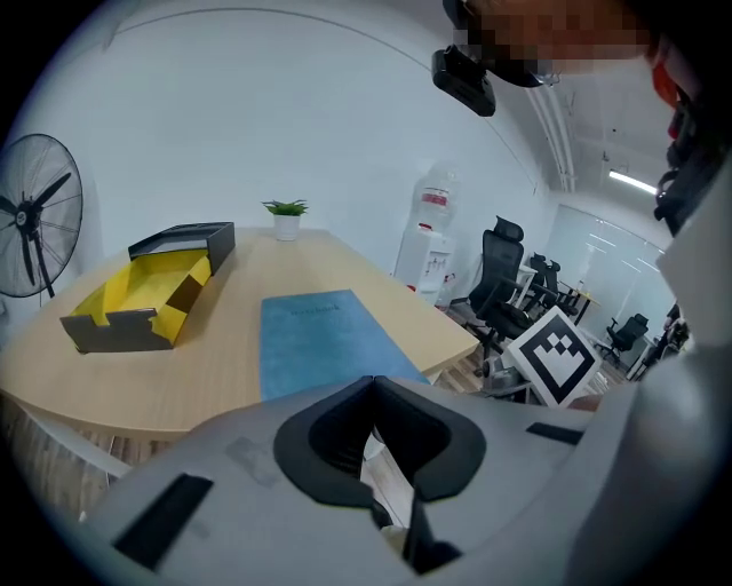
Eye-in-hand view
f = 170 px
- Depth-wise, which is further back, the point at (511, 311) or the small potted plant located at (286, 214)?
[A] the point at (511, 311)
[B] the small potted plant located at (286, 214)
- [A]
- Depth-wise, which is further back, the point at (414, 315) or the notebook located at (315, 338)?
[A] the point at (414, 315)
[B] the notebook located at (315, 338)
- [A]
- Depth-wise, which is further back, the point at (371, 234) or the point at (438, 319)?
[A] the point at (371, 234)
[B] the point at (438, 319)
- [A]
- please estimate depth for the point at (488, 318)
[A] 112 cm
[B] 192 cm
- [A]
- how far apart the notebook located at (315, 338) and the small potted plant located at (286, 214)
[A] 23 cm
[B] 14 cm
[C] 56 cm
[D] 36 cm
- [C]
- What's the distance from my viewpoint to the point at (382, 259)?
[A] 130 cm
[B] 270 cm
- [A]
